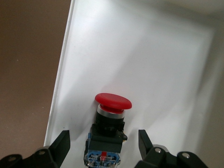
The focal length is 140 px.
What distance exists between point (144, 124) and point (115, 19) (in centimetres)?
13.1

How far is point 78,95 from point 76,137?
0.051 metres

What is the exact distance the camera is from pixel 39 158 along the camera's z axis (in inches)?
3.97

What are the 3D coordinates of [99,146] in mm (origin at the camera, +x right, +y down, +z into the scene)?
(-12, 60, 130)

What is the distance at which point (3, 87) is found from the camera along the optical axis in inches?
10.88

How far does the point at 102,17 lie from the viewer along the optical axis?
148 mm

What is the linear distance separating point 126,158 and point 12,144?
0.886ft

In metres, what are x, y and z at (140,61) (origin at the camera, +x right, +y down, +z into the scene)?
(0.033, -0.027, 0.161)

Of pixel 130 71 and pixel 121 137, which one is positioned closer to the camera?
pixel 121 137

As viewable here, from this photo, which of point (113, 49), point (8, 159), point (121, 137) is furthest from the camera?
point (113, 49)

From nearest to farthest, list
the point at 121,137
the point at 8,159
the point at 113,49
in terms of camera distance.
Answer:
the point at 8,159 → the point at 121,137 → the point at 113,49

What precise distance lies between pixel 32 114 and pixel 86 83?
21.1 cm

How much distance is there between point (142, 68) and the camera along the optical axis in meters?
0.163

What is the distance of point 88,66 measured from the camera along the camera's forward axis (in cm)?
15.2

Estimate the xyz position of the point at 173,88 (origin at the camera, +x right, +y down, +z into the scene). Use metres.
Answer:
(0.077, 0.005, 0.172)

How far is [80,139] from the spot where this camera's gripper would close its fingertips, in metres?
0.029

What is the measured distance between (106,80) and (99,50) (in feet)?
0.113

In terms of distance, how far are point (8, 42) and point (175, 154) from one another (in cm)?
35.3

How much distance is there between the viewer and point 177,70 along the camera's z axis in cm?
17.0

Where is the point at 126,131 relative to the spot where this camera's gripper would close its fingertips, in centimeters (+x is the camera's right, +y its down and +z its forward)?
(2.8, -0.2, 0.5)

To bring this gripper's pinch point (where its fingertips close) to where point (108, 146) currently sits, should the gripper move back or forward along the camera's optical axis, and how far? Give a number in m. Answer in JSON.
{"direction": "back", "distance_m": 0.033}

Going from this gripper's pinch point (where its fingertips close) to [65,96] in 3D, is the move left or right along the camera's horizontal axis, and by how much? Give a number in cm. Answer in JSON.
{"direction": "left", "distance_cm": 4.2}

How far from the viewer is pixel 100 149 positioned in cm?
13.0

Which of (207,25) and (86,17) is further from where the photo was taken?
(207,25)

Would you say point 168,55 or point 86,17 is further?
point 168,55

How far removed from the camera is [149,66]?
16.4 cm

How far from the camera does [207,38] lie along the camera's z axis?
169 millimetres
